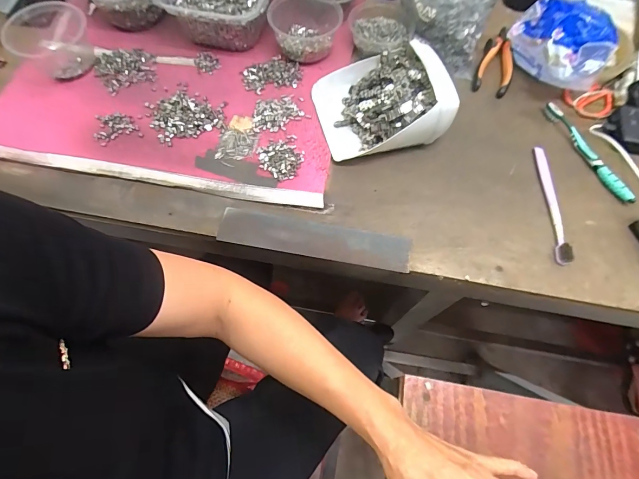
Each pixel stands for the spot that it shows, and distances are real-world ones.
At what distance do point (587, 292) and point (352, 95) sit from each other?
0.408 meters

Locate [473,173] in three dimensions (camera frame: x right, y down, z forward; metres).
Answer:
(0.217, -0.093, 0.487)

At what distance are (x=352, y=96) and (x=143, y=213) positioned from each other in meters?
0.341

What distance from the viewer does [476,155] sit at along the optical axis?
49.6 centimetres

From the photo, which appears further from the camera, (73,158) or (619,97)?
(619,97)

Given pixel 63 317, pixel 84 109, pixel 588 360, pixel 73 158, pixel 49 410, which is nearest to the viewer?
pixel 49 410

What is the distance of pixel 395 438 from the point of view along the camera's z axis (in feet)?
0.975

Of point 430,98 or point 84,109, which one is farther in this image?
point 84,109

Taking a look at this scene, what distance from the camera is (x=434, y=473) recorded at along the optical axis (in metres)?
0.277

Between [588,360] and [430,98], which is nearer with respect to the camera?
[430,98]

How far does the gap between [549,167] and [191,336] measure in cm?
52.4

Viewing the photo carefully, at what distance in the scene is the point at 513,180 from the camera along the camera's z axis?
1.606 ft

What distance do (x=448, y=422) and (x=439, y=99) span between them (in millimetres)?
394

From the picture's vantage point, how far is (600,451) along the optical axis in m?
0.393

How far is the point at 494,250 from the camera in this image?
44.8cm

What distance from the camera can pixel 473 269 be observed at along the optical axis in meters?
0.441

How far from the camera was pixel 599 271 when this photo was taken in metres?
0.439

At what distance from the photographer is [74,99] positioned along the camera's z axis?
540 millimetres

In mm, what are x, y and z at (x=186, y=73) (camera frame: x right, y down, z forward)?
(-215, -269, 564)

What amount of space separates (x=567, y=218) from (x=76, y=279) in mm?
553

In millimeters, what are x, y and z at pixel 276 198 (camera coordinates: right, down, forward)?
(-58, -56, 473)

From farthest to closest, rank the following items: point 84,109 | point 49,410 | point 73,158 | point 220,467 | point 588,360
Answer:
1. point 588,360
2. point 84,109
3. point 73,158
4. point 220,467
5. point 49,410

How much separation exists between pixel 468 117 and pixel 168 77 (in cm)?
47.4
